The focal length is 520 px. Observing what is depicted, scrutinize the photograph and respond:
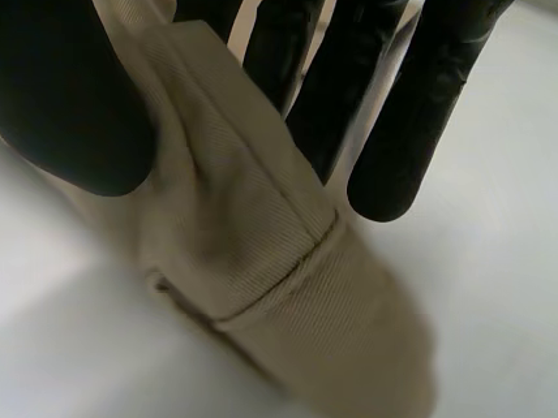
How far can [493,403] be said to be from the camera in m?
0.284

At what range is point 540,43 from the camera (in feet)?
1.719

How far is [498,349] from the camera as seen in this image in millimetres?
304

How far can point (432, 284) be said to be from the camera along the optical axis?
321 mm

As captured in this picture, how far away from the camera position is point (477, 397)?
284 millimetres

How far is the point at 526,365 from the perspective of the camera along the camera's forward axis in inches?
11.87

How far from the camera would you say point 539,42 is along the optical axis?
52.6 centimetres
